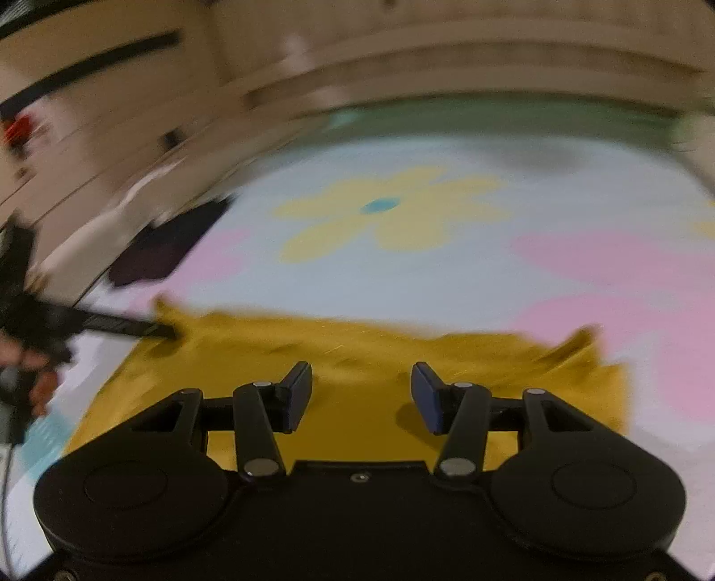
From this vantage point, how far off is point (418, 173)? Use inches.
19.2 in
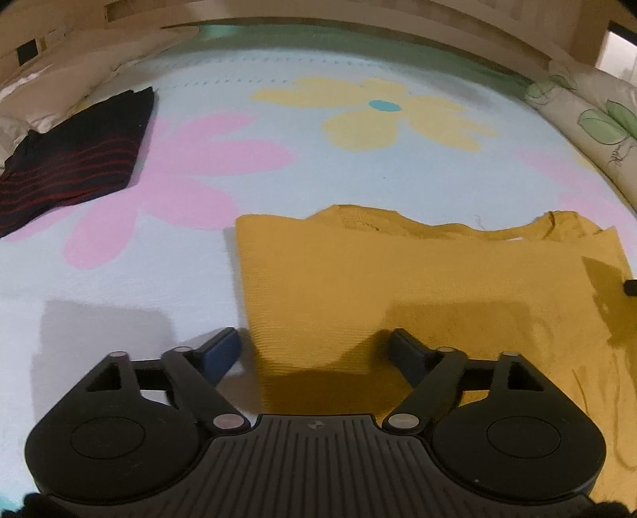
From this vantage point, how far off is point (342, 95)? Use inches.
14.2 in
